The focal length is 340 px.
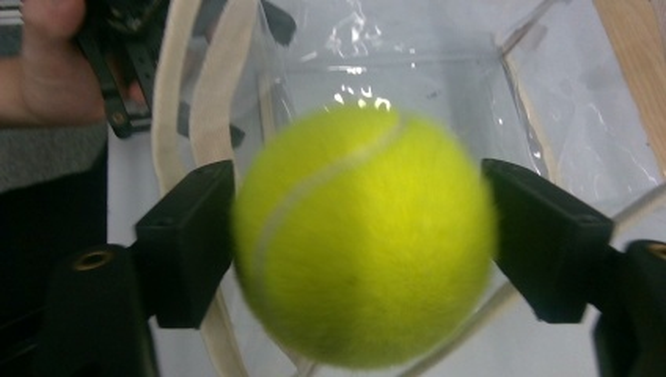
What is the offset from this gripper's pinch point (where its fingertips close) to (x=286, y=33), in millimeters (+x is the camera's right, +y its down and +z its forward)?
(-43, -122, 141)

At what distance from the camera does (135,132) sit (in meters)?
0.192

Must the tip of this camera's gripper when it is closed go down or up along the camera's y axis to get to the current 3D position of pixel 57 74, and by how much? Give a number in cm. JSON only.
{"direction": "up", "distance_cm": 7.4}

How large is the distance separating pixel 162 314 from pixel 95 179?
0.368 metres

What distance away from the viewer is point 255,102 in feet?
0.985

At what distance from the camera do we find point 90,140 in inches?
36.29

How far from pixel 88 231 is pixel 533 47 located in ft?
1.593

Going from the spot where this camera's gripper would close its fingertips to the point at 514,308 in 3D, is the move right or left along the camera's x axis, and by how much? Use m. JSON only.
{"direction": "right", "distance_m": 0.141}

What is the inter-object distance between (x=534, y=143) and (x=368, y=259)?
1.019ft

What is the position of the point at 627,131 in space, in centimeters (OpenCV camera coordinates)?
(28.7, -5.6, 33.0)

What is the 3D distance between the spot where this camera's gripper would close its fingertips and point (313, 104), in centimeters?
21.8

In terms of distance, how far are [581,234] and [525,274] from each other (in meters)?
0.017

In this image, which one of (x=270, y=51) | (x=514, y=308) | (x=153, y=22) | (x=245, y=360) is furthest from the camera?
(x=270, y=51)

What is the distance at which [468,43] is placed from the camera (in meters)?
0.343

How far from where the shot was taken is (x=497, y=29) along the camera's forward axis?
350 mm

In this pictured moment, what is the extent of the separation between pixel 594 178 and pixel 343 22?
0.922 ft

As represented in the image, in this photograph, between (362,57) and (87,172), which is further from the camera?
(87,172)

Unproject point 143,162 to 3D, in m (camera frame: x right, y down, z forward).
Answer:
(-0.158, -0.021, 0.285)

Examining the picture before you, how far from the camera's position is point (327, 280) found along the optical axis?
67 mm

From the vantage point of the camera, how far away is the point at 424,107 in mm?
319

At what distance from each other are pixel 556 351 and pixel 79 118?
404 mm

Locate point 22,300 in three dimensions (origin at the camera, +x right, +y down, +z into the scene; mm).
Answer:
(-284, 103, 311)

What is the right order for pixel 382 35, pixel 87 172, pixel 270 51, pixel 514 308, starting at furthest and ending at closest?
pixel 87 172 → pixel 382 35 → pixel 270 51 → pixel 514 308

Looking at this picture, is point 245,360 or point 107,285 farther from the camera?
point 245,360

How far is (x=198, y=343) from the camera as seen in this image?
0.253 metres

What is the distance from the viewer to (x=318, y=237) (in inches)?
2.65
